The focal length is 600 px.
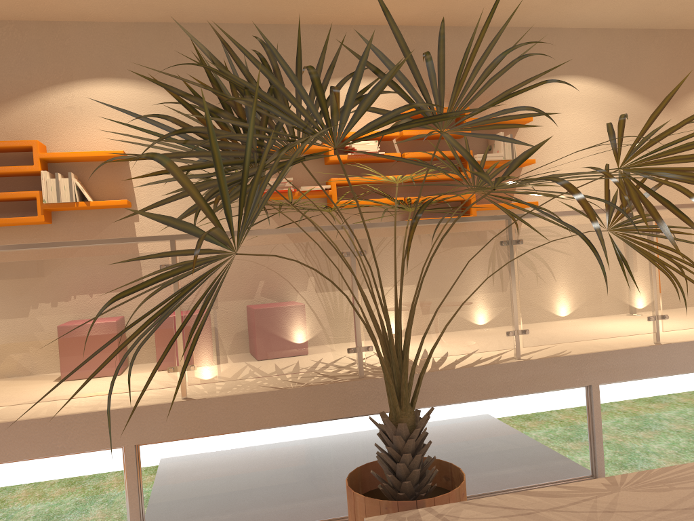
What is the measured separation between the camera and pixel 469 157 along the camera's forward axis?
167 centimetres

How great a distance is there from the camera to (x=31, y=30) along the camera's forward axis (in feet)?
14.5

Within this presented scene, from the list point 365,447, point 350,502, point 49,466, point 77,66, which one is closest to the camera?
point 350,502

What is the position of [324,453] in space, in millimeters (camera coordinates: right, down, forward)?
(-130, 1104, 3440)

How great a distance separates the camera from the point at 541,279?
3.73 metres

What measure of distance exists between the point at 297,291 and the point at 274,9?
93.3 inches

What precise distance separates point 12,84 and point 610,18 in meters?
4.87

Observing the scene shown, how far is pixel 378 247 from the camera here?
351 cm

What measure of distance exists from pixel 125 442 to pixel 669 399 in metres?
3.37

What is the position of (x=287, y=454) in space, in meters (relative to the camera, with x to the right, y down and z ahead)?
(-0.33, 1.10, 3.39)

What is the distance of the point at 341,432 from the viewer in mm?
3461

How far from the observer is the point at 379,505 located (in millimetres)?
2655

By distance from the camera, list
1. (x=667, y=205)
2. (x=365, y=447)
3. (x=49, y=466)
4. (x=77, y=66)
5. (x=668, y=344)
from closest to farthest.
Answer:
(x=667, y=205), (x=49, y=466), (x=365, y=447), (x=668, y=344), (x=77, y=66)

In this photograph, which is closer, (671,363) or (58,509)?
(58,509)

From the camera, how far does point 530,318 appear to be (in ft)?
12.2

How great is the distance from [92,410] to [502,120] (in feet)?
8.24

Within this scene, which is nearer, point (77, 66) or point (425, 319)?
point (425, 319)

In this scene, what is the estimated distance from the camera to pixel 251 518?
3350 millimetres

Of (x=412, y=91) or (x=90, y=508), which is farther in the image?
(x=90, y=508)

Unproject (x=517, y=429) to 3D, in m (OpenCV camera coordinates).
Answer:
(1.05, 1.04, 3.70)

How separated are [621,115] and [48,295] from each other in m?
2.91

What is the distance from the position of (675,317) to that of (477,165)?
2907 millimetres

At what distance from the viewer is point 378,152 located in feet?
15.6
